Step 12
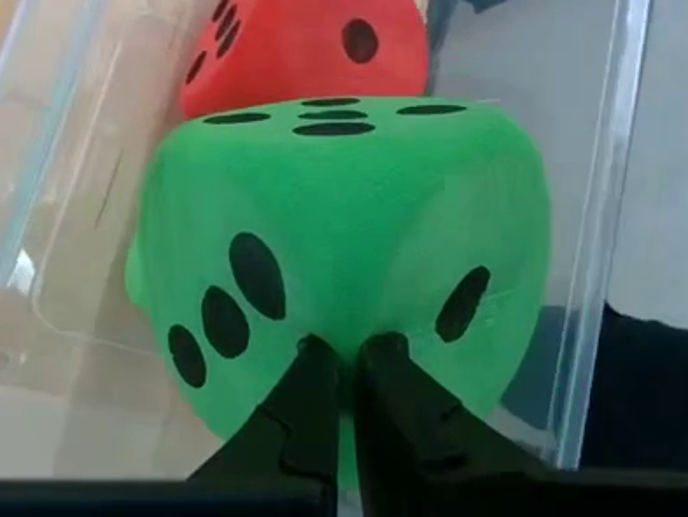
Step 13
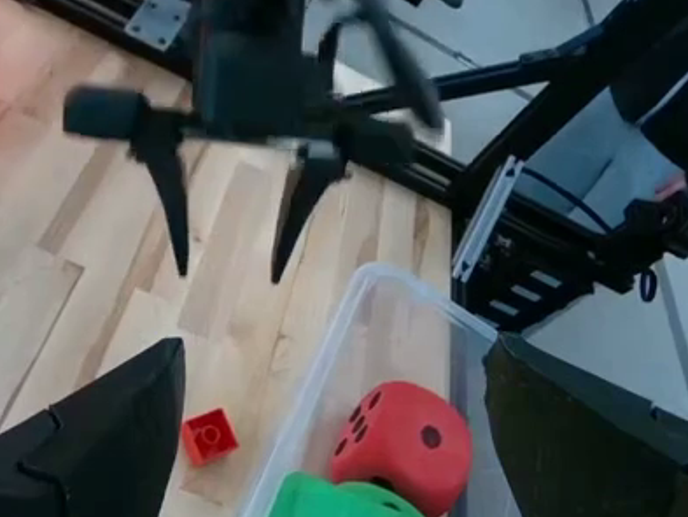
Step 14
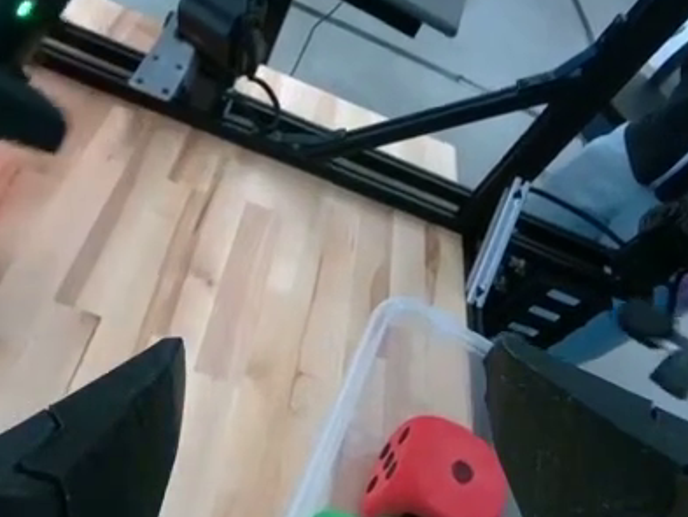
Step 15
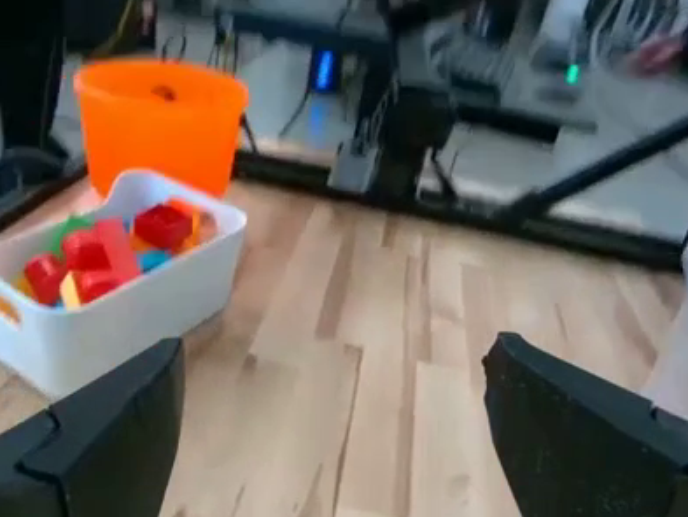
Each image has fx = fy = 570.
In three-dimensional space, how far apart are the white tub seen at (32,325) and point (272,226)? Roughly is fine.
Somewhere around 33 centimetres.
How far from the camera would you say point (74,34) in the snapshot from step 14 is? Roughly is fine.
Point (74,34) in the snapshot from step 14 sits about 63 centimetres away.
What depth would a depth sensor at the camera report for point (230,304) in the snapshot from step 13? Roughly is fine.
50 centimetres, roughly.
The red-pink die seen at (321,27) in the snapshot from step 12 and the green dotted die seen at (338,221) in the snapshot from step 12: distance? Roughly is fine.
It's about 14 centimetres.
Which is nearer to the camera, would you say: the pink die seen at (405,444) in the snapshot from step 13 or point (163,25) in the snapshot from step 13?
It looks like the pink die seen at (405,444) in the snapshot from step 13 is nearer.
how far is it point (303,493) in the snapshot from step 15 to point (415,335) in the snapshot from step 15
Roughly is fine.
That's roughly 20 centimetres.
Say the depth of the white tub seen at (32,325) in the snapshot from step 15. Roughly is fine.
Depth: 32 centimetres.
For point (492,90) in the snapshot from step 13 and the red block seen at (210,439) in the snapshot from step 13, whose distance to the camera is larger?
Looks like point (492,90) in the snapshot from step 13.
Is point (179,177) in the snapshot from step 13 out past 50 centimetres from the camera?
no
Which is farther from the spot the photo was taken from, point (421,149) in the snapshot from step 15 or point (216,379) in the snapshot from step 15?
Farther: point (421,149) in the snapshot from step 15
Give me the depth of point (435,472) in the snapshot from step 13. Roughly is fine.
I'd estimate 41 centimetres.
